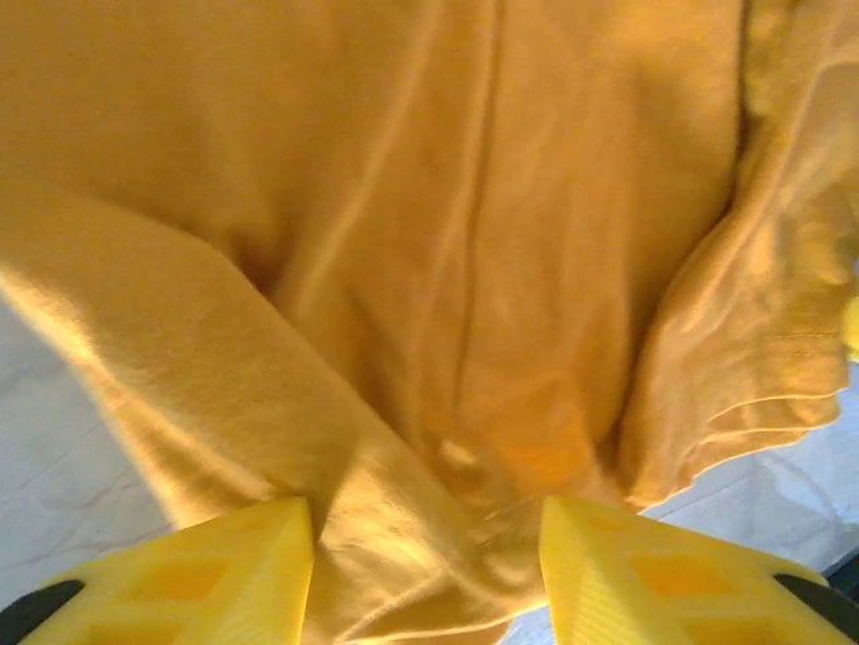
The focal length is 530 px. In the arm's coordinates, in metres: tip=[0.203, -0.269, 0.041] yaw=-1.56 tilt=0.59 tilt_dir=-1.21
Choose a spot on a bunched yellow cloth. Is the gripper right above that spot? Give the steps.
Bunched yellow cloth: at (443, 268)
Spot straight below the gripper: (402, 501)
Gap right in the image ~ 0.015 m
Gap up in the image ~ 0.042 m
Image right, in the arm's axes = (cos(yaw), sin(yaw)) = (cos(-1.56), sin(-1.56)) = (0.011, -1.000)
Image up, in the arm's axes = (-sin(yaw), cos(yaw)) = (1.000, 0.011)
Move = gap right * image right + gap up * image up = 0.015 * (0.011, -1.000) + 0.042 * (1.000, 0.011) = (0.042, -0.015) m
Target = tip + move = (0.203, -0.269) + (0.042, -0.015) = (0.245, -0.284) m
Distance to move = sqrt(0.042**2 + (-0.015)**2) = 0.045 m
Lined up (within 0.02 m)? 0.045 >= 0.02, so no
